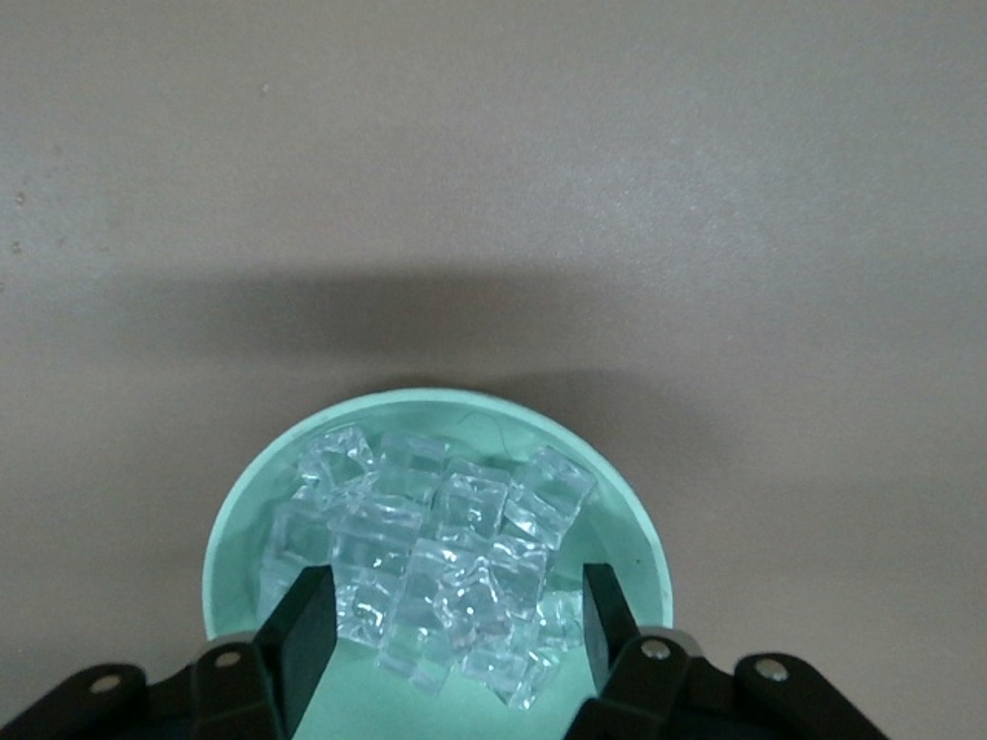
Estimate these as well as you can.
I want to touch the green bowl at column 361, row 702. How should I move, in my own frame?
left: 3.5 cm; down: 5.5 cm; forward: 3.0 cm
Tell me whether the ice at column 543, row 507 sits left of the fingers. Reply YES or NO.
NO
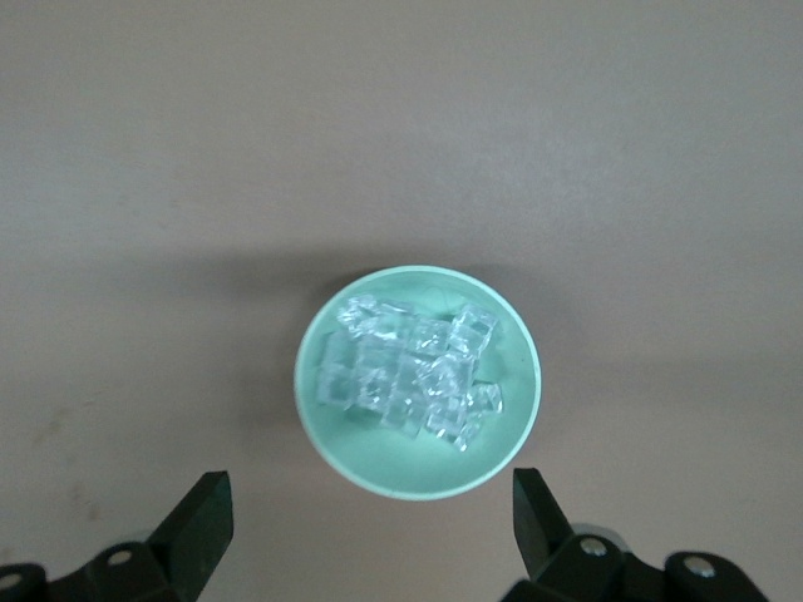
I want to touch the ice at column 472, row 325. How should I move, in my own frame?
right: 5.3 cm; up: 3.1 cm; forward: 13.4 cm
